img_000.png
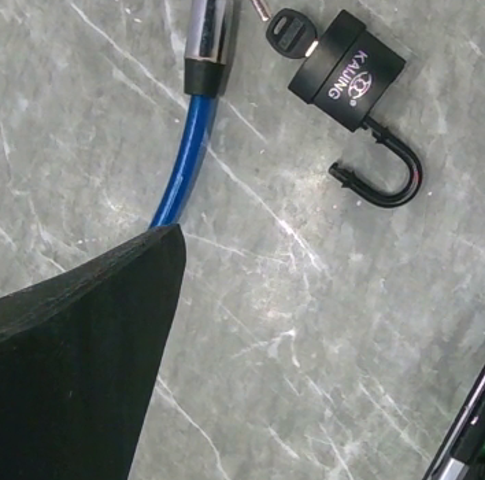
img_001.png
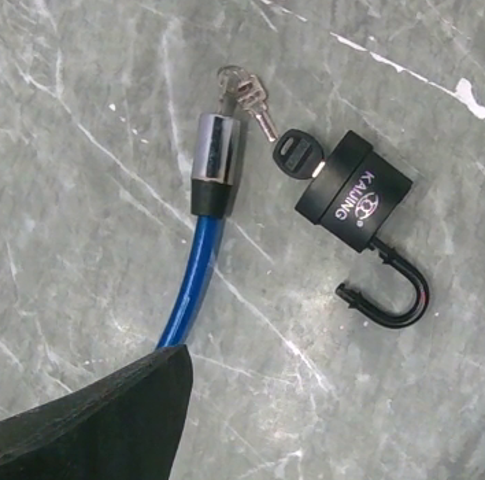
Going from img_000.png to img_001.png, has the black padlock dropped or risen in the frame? dropped
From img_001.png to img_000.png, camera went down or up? down
